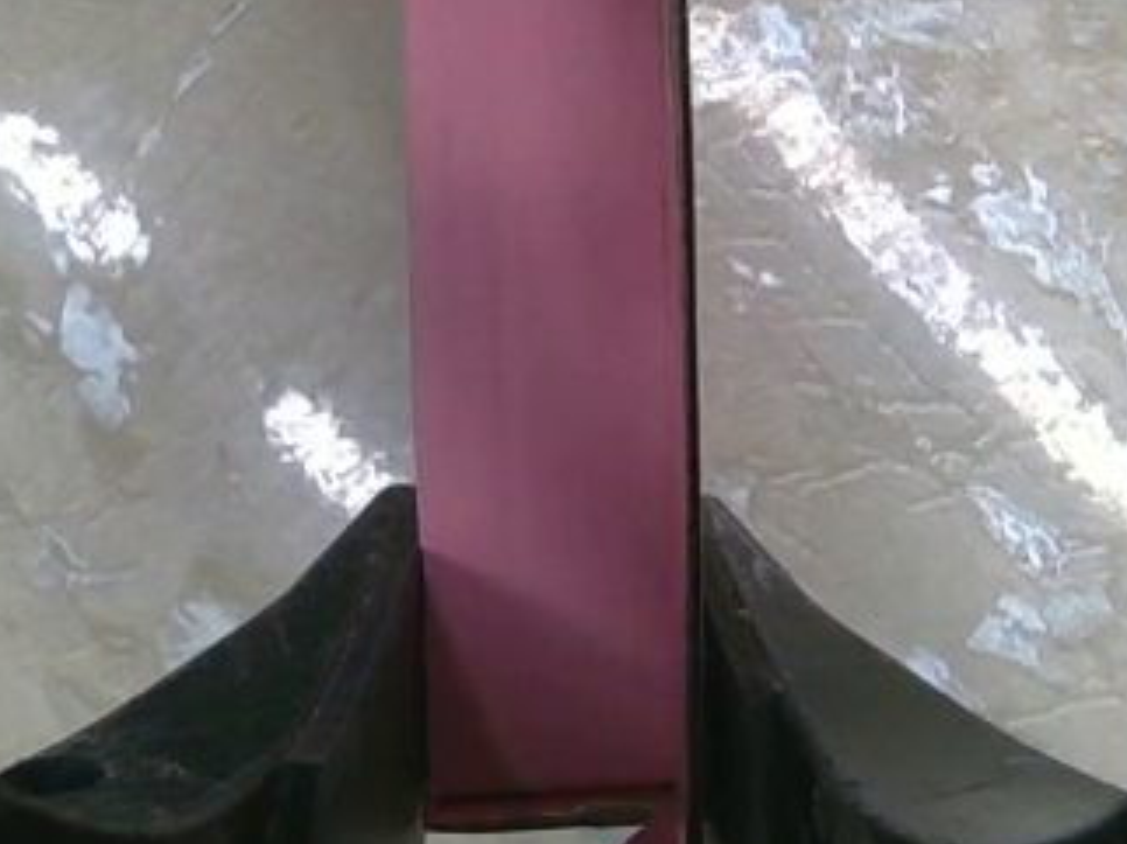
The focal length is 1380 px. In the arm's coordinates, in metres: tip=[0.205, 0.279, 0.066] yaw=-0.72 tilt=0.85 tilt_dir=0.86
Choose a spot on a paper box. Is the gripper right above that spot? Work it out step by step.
Paper box: at (544, 190)
Going straight down, the gripper lands at: (557, 516)
Gap right in the image ≈ -0.001 m
Gap up in the image ≈ 0.033 m
Image right, in the arm's axes = (cos(yaw), sin(yaw)) = (cos(-0.72), sin(-0.72)) = (0.752, -0.659)
Image up, in the arm's axes = (-sin(yaw), cos(yaw)) = (0.659, 0.752)
Move = gap right * image right + gap up * image up = -0.001 * (0.752, -0.659) + 0.033 * (0.659, 0.752) = (0.021, 0.025) m
New position = tip + move = (0.205, 0.279) + (0.021, 0.025) = (0.226, 0.304) m
Distance to move = sqrt(0.021^2 + 0.025^2) = 0.033 m
Lined up (within 0.02 m)? 0.033 >= 0.02, so no
